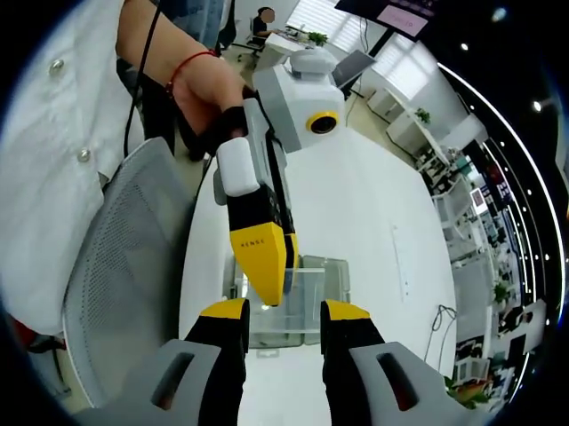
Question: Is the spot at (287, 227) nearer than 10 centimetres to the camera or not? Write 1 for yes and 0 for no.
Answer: 0

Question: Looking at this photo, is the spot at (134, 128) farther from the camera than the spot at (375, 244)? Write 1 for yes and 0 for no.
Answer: 0

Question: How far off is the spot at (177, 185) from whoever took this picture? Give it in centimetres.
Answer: 27 centimetres.

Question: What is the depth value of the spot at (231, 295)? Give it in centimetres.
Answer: The depth is 25 centimetres.

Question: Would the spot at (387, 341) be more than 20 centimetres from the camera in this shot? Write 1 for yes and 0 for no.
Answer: 1

